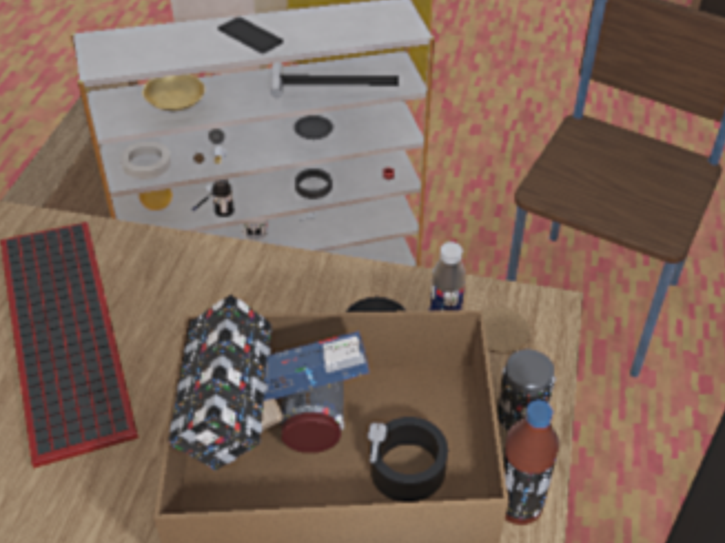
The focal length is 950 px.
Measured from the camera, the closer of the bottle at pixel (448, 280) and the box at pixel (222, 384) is the box.
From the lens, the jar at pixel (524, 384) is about 4.1 ft away.
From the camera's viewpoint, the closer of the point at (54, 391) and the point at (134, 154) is the point at (54, 391).
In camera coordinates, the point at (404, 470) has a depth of 4.2 ft.
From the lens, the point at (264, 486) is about 4.2 ft away.
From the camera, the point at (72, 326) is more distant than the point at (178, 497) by 0.7 ft.
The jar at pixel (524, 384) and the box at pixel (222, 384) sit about 1.3 ft from each other.
